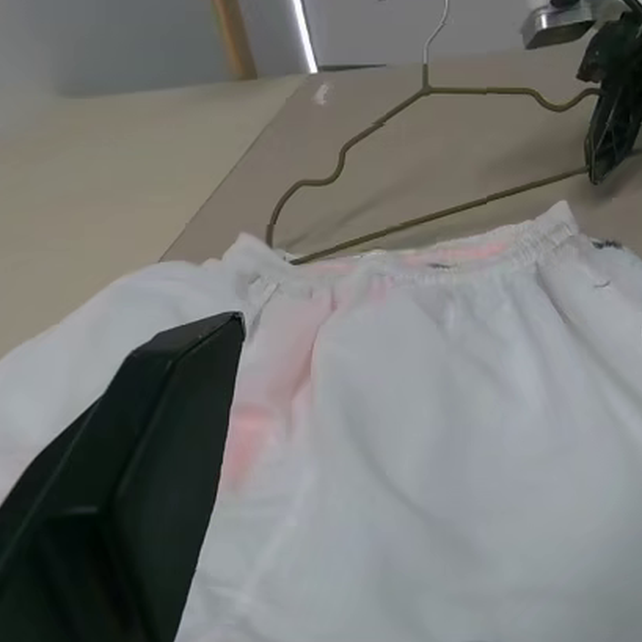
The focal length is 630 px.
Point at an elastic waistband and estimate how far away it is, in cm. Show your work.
Pixel: (509, 245)
Endpoints: (244, 268), (577, 234)
Span in pixels = √((577 − 244)² + (268 − 234)²) = 335 px
Real span ≈ 23.0 cm
Depth = focal length × real span / span in pixels = 630 × 23.0 / 335 = 43.3 cm
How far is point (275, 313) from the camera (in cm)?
40.3
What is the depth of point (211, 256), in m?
0.493
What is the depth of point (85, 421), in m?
0.068
